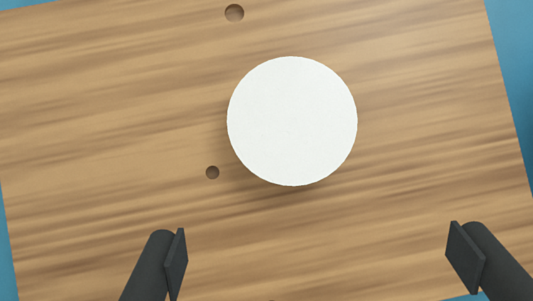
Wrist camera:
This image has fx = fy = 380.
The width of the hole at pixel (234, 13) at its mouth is 0.3 in.
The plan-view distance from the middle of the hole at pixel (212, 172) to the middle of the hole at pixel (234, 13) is 2.7 in.
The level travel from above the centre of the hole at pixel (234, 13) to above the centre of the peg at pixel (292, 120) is 2.1 in.
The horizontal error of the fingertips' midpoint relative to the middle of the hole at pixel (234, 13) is 3.6 in.
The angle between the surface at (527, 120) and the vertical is 90°.
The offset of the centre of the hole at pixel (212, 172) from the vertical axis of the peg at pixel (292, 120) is 1.5 in.
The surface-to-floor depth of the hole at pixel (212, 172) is 0.2 in.
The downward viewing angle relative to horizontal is 85°.
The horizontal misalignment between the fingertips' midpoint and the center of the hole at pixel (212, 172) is 1.5 in.
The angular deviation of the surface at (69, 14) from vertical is 90°.
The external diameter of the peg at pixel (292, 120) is 1.9 in.
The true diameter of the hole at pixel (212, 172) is 0.2 in.
